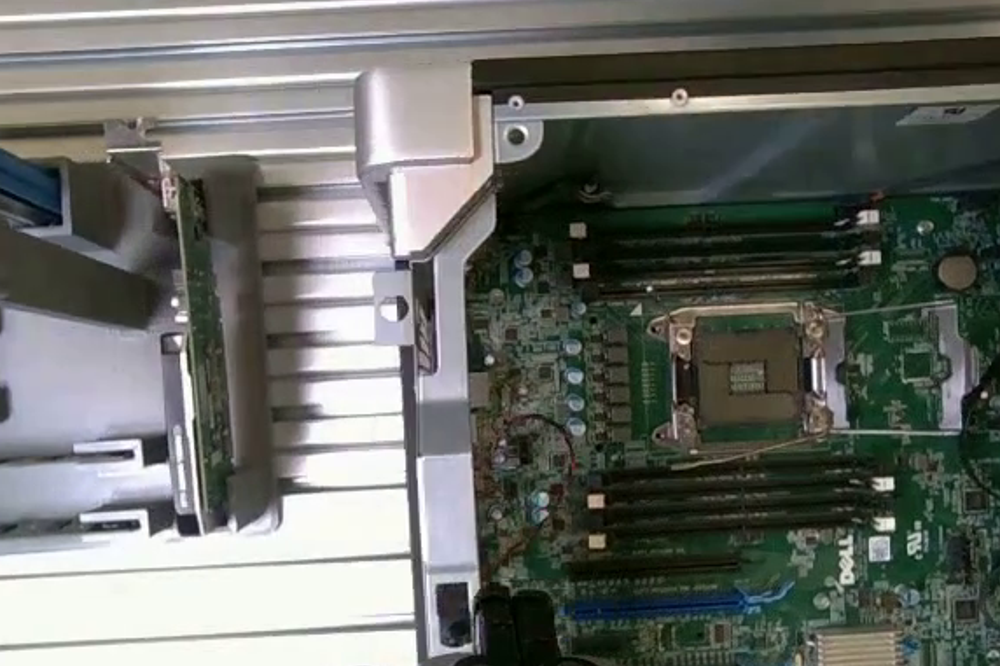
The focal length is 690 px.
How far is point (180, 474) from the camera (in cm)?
29.8
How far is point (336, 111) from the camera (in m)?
0.373
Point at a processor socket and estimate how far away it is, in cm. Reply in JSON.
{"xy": [752, 373], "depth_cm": 35.8}
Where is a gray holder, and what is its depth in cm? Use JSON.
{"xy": [42, 312], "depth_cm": 28.0}
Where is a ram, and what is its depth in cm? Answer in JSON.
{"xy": [203, 348], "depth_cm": 31.0}
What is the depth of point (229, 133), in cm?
37.4
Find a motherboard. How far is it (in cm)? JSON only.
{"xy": [548, 329], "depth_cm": 35.9}
